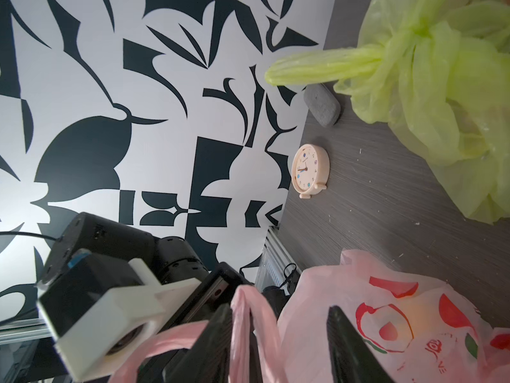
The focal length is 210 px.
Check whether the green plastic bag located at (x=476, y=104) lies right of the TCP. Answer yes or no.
yes
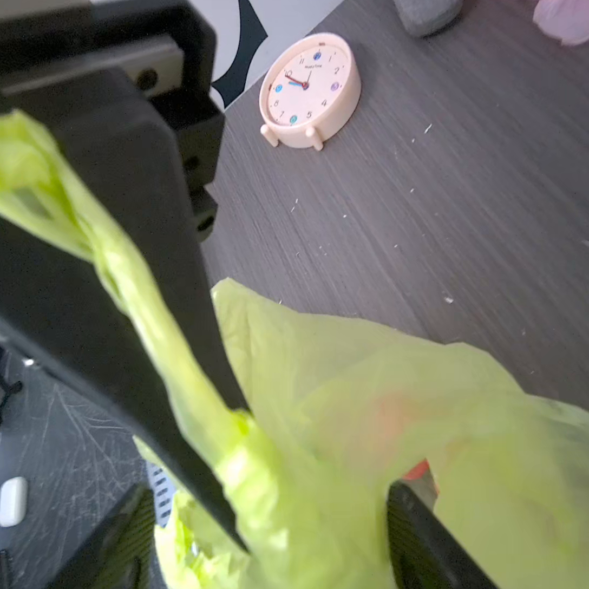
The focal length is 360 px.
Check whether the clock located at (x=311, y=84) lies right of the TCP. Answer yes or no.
yes
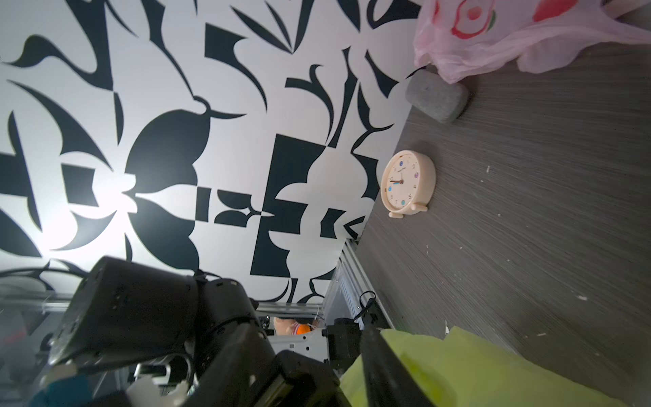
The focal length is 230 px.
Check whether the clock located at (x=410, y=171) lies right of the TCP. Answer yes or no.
yes
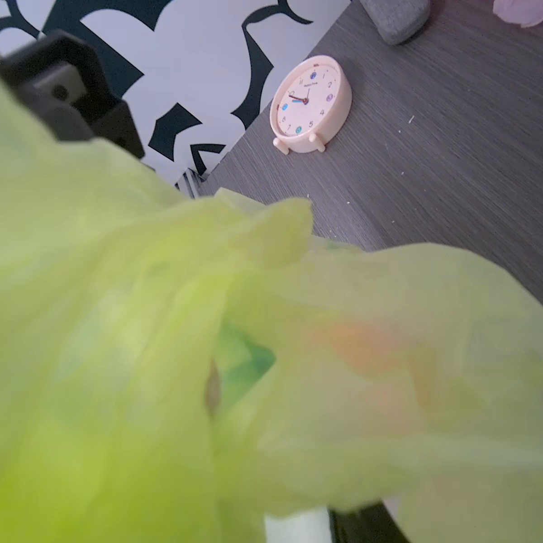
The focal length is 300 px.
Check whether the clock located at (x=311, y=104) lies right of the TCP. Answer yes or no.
yes
